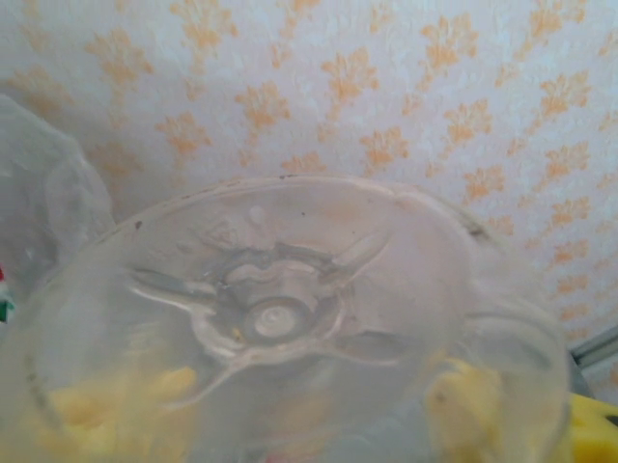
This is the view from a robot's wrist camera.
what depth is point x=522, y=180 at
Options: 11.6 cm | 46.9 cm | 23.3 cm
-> 46.9 cm
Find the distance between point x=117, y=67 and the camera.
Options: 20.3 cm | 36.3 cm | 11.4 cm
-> 36.3 cm
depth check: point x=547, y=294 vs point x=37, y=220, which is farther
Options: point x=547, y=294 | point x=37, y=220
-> point x=547, y=294
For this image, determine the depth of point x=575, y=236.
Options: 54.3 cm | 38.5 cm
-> 54.3 cm
